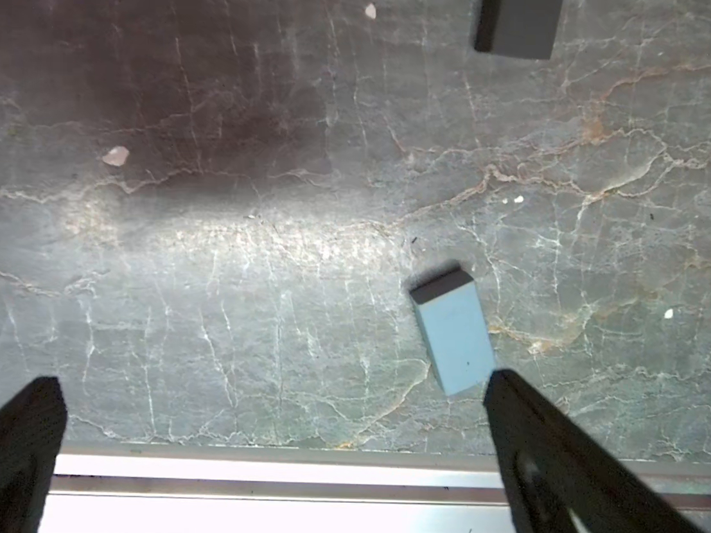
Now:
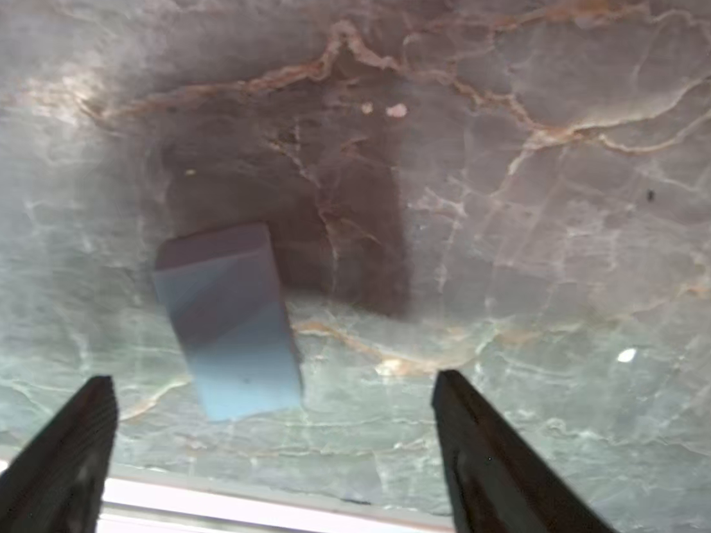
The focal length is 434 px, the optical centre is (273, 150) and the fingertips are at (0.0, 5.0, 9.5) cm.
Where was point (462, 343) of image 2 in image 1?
[573, 323]
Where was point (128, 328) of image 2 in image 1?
[391, 349]
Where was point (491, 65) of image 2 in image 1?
[558, 170]
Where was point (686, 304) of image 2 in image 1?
[691, 274]
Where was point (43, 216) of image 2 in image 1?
[352, 288]
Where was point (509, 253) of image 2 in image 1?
[587, 263]
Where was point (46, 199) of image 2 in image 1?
[354, 278]
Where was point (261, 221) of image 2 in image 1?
[459, 269]
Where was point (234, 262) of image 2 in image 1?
[454, 294]
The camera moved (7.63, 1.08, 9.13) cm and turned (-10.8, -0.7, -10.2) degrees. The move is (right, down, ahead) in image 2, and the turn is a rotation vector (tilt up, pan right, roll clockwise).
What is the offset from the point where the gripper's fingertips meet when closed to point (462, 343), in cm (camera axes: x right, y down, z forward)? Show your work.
Match in image 1: (573, 323)
Lens distortion: small, but non-square pixels can throw off triangulation
Depth by eye ≈ 11.5 cm
Right of the camera ≈ 5.0 cm
Down from the camera ≈ 4.8 cm
From the fingertips = (right, down, depth) - fingertips = (5.0, 4.8, 11.5) - (0.0, 5.0, 9.5) = (5.0, -0.2, 2.0) cm
Between the fingers? no
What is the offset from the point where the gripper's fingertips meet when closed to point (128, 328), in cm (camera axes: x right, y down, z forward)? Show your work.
Match in image 1: (391, 349)
Lens distortion: small
Without the rotation = (391, 349) rotated by (10.8, 0.7, 10.2) degrees = (361, 274)
Parallax in x = 361 - 128 = 233 px
Pixels from centre = 361 - 273 = 88 px
Depth = (focal length × move right - pixels from centre × move ahead) / parallax = (434 × 7.63 - 88 × 9.13) / 233 = (3311.42 - 803.44) / 233 = 2507.98 / 233 = 10.8 cm
Right of the camera ≈ -3.6 cm
Down from the camera ≈ 4.2 cm
From the fingertips = (right, down, depth) - fingertips = (-3.6, 4.2, 10.8) - (0.0, 5.0, 9.5) = (-3.6, -0.8, 1.3) cm
Between the fingers? no
